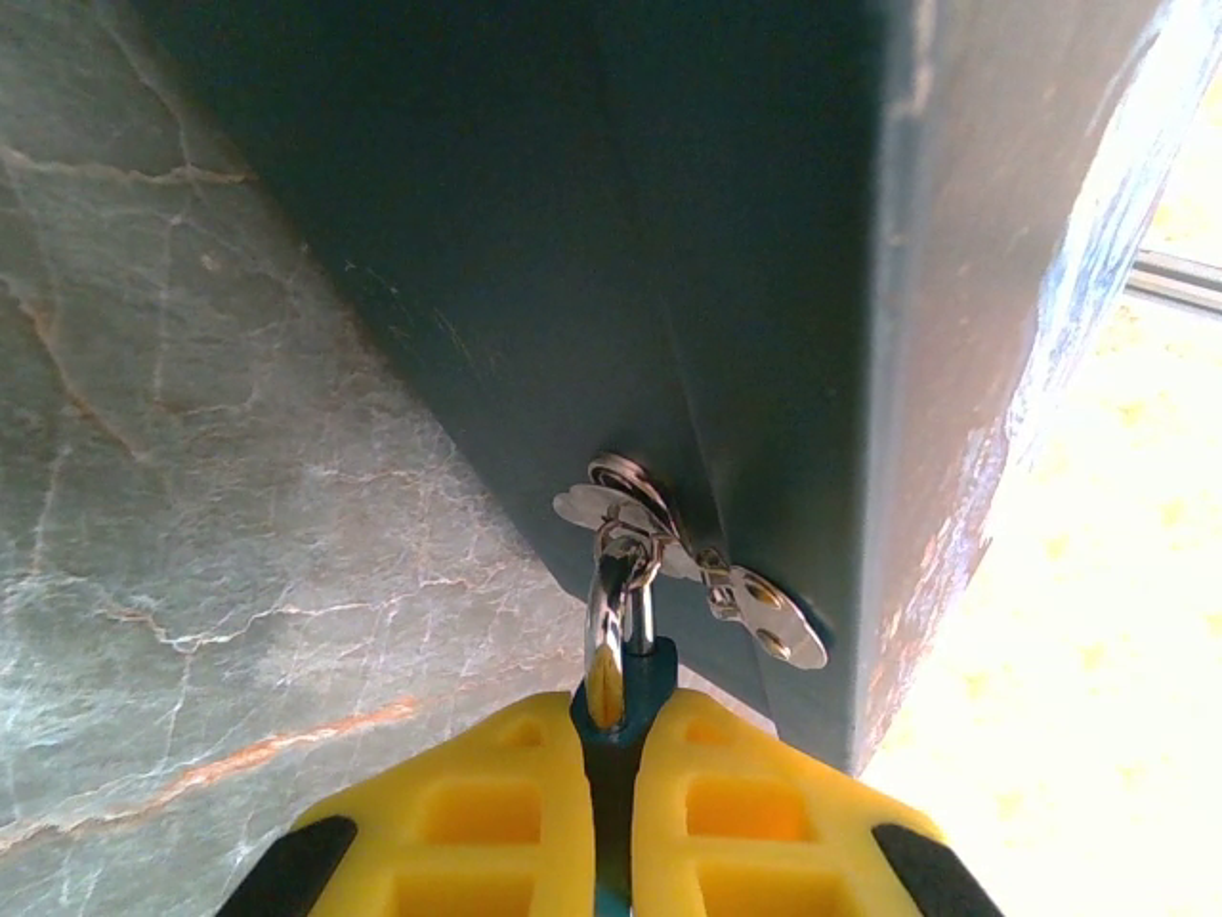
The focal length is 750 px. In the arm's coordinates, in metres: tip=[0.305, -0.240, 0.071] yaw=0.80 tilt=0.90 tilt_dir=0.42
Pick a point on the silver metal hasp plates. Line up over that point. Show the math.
Silver metal hasp plates: pixel (764, 612)
Spot straight below the gripper: (332, 516)
Gap right in the image ≈ 0.019 m
Gap up in the image ≈ 0.015 m, ignoring height (the point only appears below the landing spot because of the viewpoint)
Image right, in the arm's axes = (cos(yaw), sin(yaw)) = (cos(0.80), sin(0.80)) = (0.697, 0.717)
Image up, in the arm's axes = (-sin(yaw), cos(yaw)) = (-0.717, 0.697)
Move = gap right × image right + gap up × image up = 0.019 × (0.697, 0.717) + 0.015 × (-0.717, 0.697) = (0.002, 0.024) m
Target = tip + move = (0.305, -0.240) + (0.002, 0.024) = (0.307, -0.216) m
Length of the move = √(0.002² + 0.024²) = 0.024 m
Lined up to begin with (within 0.02 m)? 0.024 ≥ 0.02, so no
